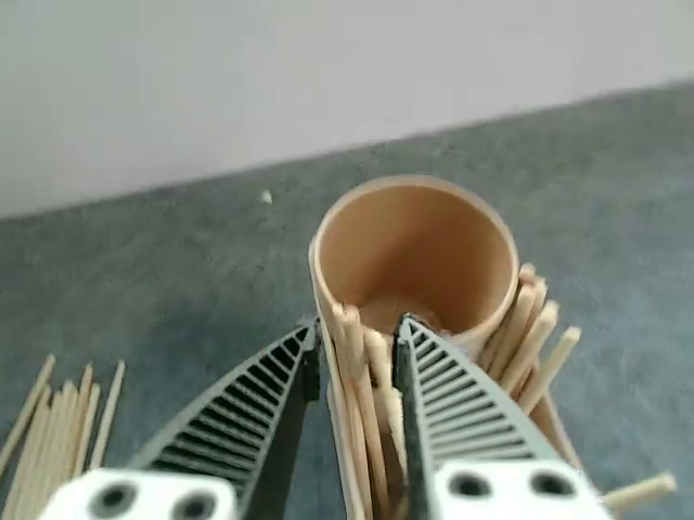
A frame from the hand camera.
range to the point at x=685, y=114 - 539 millimeters
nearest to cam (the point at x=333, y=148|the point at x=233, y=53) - the point at x=233, y=53
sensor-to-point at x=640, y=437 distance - 313 millimeters
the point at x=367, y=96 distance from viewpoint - 465 millimeters
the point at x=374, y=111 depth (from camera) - 480 millimeters
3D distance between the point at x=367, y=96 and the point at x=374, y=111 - 19 millimeters
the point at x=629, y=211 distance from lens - 442 millimeters
